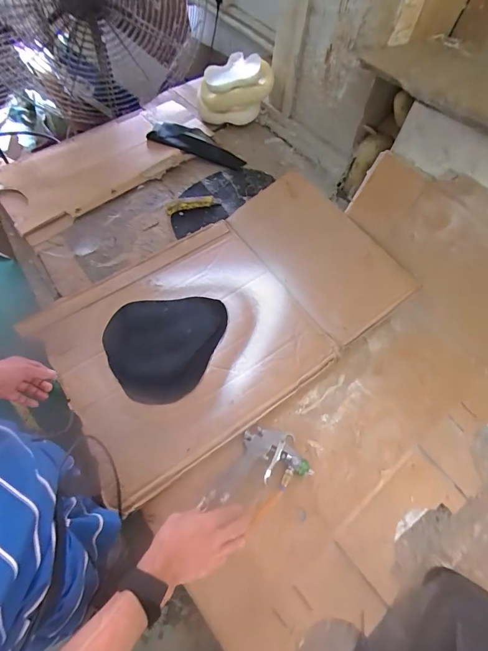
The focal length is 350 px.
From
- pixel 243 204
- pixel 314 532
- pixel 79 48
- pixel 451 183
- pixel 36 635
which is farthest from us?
pixel 79 48

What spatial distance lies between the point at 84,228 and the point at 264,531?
2.706ft

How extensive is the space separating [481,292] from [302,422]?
1.588 ft

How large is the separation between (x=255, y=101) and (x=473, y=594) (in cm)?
124.4

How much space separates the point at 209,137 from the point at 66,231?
0.492 metres

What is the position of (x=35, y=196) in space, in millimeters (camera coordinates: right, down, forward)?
(-571, -352, 961)

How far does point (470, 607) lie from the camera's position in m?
0.561

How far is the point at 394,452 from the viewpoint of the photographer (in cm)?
69.1

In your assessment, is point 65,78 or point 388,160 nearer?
point 388,160

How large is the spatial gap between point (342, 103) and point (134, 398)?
2.935 feet

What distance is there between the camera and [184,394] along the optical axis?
72.6 centimetres

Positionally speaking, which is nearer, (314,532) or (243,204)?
(314,532)

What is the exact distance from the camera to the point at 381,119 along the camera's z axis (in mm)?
923

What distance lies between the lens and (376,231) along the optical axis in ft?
2.817

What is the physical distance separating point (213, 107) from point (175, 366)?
2.826ft

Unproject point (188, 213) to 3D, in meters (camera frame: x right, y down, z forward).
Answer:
(-0.149, -0.302, 0.949)

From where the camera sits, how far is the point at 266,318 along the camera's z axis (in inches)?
31.75

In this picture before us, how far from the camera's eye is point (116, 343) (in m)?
0.775

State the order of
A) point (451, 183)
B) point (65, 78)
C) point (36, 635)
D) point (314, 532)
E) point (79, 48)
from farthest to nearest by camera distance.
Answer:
point (65, 78) > point (79, 48) > point (451, 183) > point (314, 532) > point (36, 635)

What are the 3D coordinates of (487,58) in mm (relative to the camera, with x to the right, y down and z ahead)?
(537, -589, 776)

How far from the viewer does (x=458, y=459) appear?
2.261 ft

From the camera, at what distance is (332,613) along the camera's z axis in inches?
22.20

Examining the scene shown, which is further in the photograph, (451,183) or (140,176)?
(140,176)
